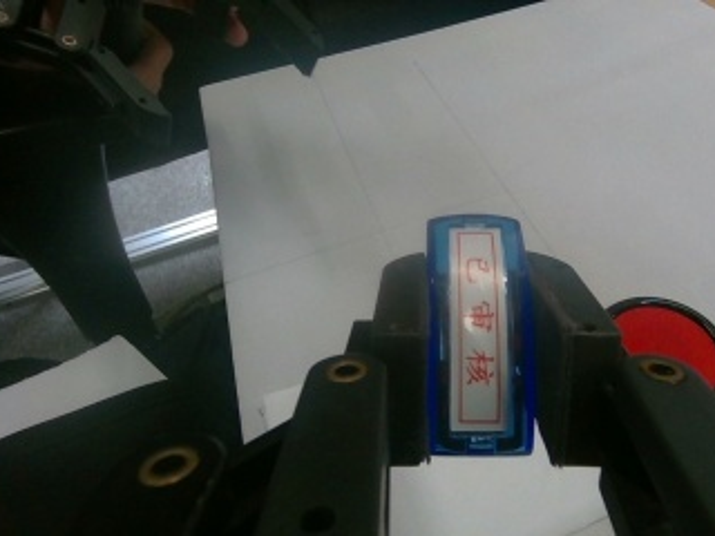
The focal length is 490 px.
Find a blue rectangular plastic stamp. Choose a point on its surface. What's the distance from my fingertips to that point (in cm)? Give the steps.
Where the fingertips would meet: pixel (468, 295), depth ≈ 11.2 cm
Blue rectangular plastic stamp: pixel (481, 324), depth ≈ 9.1 cm
Forward = object depth - fingertip depth = 9.1 - 11.2 = -2.1 cm
Right of the fingertips ≈ 0.1 cm
Down from the fingertips ≈ 0.4 cm
Straight-line distance = sqrt(forward^2 + right^2 + down^2) = sqrt((-2.1)^2 + 0.1^2 + 0.4^2) = 2.1 cm
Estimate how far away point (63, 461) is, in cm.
24.6
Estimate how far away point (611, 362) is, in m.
0.075
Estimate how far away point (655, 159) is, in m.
0.348
